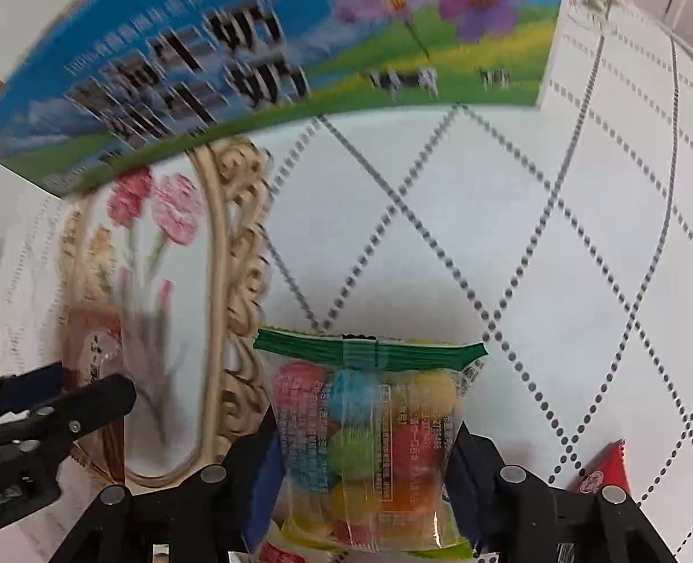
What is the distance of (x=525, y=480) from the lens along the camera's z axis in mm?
66

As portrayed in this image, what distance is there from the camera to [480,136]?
139mm

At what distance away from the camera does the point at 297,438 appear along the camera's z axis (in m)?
0.091

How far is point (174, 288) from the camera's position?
176 mm

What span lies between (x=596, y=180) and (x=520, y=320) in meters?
0.073

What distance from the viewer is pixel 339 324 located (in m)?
0.137

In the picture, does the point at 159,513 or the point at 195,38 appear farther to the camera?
the point at 195,38

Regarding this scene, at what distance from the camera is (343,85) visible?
16.1 centimetres

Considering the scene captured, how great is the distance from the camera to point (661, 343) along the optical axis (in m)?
0.097

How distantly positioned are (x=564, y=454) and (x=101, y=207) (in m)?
0.312

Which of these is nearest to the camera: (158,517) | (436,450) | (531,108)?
(158,517)

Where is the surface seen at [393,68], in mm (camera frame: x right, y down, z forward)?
(22, -106, 152)

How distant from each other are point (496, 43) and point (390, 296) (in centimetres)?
13.0

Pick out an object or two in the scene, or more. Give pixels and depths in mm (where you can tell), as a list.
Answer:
- red packet [603, 470]: 94 mm
- clear candy bag [370, 442]
- milk carton [273, 52]: 143 mm

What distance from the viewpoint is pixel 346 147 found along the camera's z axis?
0.155 m

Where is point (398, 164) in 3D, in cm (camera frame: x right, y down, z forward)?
(2.2, -5.1, 14.6)

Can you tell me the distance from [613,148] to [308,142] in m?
0.146

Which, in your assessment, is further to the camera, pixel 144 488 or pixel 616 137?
pixel 144 488
